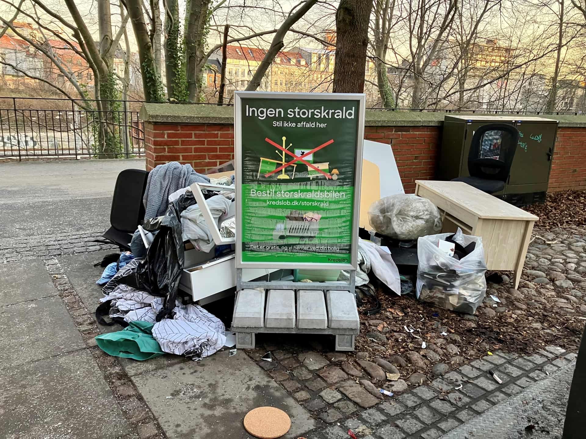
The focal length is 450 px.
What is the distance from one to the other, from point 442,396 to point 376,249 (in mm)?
1673

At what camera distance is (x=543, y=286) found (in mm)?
4422

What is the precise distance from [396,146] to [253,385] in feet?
16.0

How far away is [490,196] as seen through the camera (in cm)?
486

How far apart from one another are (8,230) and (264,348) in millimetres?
4059

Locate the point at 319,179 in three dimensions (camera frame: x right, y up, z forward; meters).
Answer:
(0.19, 0.30, 3.26)

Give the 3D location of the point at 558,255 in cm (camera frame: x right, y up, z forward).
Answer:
(318, -44, 532)

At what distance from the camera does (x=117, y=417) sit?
7.75 ft

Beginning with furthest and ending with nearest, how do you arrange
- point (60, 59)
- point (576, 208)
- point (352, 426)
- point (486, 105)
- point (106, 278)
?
point (60, 59)
point (486, 105)
point (576, 208)
point (106, 278)
point (352, 426)

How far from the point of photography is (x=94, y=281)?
4.06m

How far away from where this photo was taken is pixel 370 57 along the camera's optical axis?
1039cm

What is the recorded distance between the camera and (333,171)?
3.27 m

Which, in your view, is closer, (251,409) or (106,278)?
(251,409)

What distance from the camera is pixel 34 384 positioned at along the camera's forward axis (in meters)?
2.60

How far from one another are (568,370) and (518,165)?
4.82 meters

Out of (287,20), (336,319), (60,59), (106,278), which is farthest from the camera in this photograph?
(60,59)

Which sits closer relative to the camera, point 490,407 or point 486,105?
point 490,407

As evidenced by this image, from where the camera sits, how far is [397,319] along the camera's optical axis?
3600mm

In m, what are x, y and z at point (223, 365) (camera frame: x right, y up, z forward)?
(-0.45, -0.95, 2.89)

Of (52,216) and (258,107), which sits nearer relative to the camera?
(258,107)

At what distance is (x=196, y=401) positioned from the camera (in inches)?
99.1

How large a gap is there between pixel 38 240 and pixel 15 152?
1141 centimetres

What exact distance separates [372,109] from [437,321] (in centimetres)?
413
